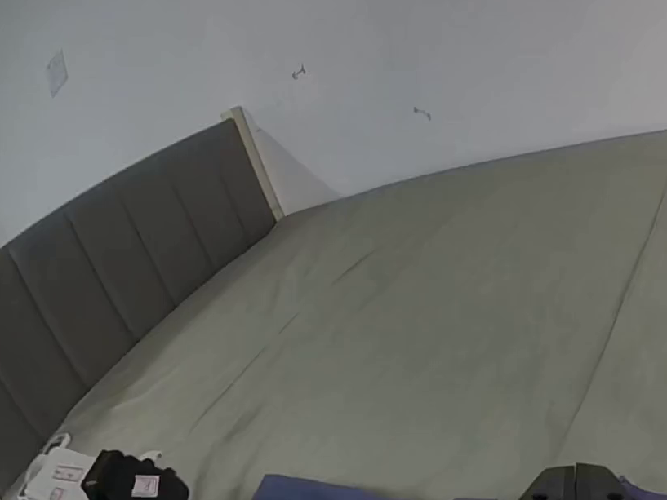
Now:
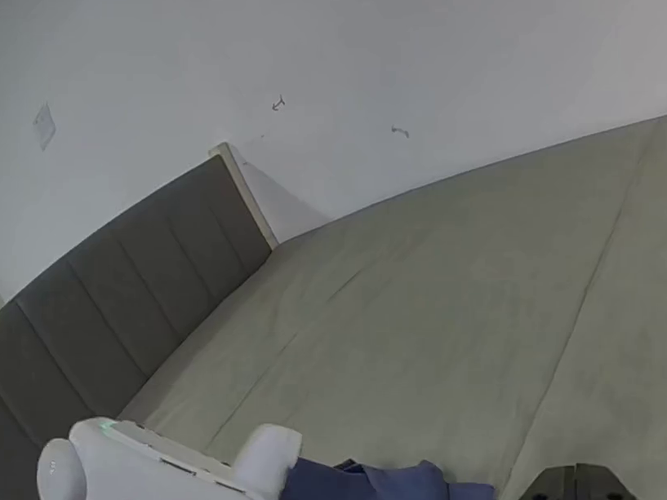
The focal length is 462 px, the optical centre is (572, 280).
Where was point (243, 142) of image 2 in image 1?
[258, 107]
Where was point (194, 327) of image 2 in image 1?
[189, 293]
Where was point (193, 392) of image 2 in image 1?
[183, 363]
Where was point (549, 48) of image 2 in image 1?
[586, 44]
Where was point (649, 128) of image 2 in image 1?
out of view
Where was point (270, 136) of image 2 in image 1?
[287, 104]
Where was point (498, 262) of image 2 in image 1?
[523, 258]
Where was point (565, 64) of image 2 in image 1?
[600, 63]
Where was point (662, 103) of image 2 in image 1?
out of view
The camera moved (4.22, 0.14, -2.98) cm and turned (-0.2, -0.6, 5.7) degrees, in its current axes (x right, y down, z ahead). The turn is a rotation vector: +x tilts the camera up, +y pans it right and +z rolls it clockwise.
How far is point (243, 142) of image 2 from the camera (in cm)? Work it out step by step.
Match in image 1: (258, 107)
Lens distortion: too large to triangulate
Depth ≈ 115.8 cm
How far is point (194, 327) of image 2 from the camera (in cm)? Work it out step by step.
Match in image 1: (189, 293)
Lens distortion: too large to triangulate
Depth ≈ 93.3 cm
